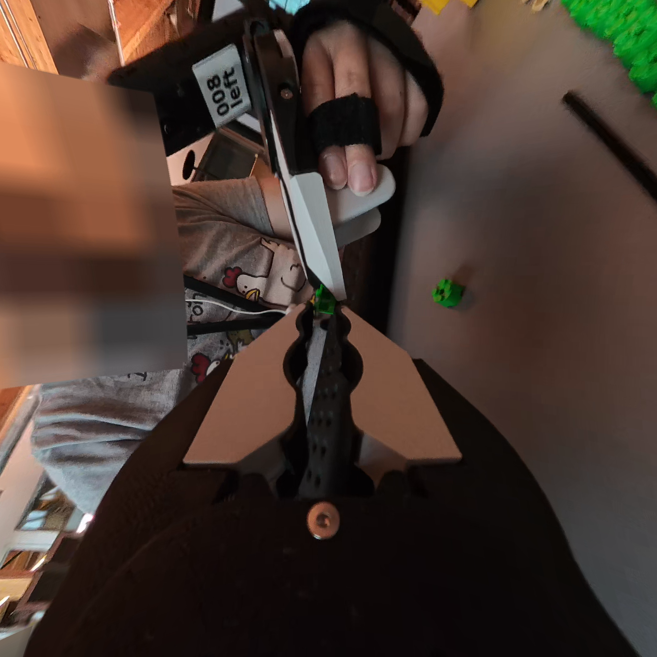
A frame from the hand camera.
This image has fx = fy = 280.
<question>How far do you reckon pixel <476, 477> is from pixel <603, 164>?
A. 23.6 centimetres
B. 10.0 centimetres
C. 15.4 centimetres</question>
<answer>C.</answer>
<question>For this image, determine the depth of pixel <3, 453>.
A. 174.3 centimetres
B. 45.0 centimetres
C. 88.6 centimetres
D. 343.0 centimetres</question>
<answer>D.</answer>
<question>What is the direct line distance between pixel <203, 478> and pixel <471, 427>?
A. 6.6 centimetres
B. 11.4 centimetres
C. 3.8 centimetres
D. 19.6 centimetres</question>
<answer>A.</answer>
<question>Camera-to-pixel <467, 581> range?
A. 4.3 centimetres
B. 9.2 centimetres</question>
<answer>A.</answer>
<question>depth from camera for pixel <603, 164>
A. 21.5 centimetres
B. 12.4 centimetres</question>
<answer>B.</answer>
<question>Looking at this photo, what's the depth of pixel <476, 477>?
A. 3.5 centimetres
B. 6.1 centimetres
C. 17.8 centimetres
D. 10.4 centimetres</question>
<answer>B.</answer>
<question>How far do you reckon pixel <3, 453> is from pixel <92, 497>?
A. 302.3 centimetres
B. 513.3 centimetres</question>
<answer>B.</answer>
<question>Depth to pixel <471, 427>, please.
A. 7.1 centimetres
B. 3.4 centimetres</question>
<answer>A.</answer>
